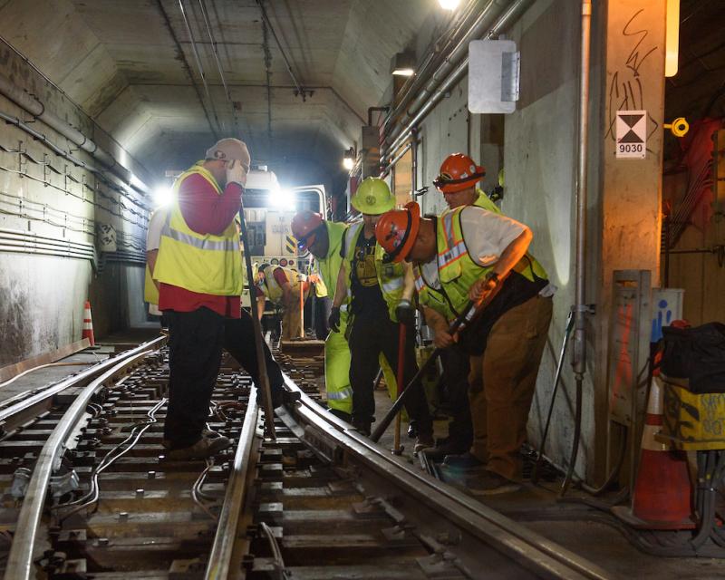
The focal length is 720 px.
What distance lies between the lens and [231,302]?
444cm

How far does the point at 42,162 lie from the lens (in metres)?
11.8

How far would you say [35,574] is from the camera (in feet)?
7.88

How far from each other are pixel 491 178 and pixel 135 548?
486cm

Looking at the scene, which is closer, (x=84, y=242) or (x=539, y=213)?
(x=539, y=213)

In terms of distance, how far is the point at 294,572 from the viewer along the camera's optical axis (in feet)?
8.30

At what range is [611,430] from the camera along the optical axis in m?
3.99

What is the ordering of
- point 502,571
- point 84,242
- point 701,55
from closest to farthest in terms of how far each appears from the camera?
point 502,571, point 701,55, point 84,242

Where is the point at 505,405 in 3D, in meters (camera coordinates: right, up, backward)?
(0.81, -0.66, -4.08)

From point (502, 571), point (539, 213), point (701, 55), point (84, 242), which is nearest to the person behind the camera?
point (502, 571)

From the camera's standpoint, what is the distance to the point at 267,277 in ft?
36.9

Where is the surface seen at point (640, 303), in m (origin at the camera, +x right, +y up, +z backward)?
(1.46, -0.07, -3.76)

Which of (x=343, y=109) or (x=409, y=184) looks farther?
(x=343, y=109)

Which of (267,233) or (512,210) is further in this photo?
(267,233)

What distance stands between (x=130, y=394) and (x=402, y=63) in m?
5.92

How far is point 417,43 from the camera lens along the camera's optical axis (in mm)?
9570

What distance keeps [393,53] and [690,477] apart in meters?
8.49

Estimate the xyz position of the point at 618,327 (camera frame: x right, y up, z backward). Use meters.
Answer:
(1.42, -0.21, -3.97)

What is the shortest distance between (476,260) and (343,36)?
30.4 ft

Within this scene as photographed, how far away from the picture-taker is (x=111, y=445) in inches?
178

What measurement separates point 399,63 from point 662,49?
20.4ft

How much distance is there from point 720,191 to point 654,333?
4.22 m

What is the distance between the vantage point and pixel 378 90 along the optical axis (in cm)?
1259
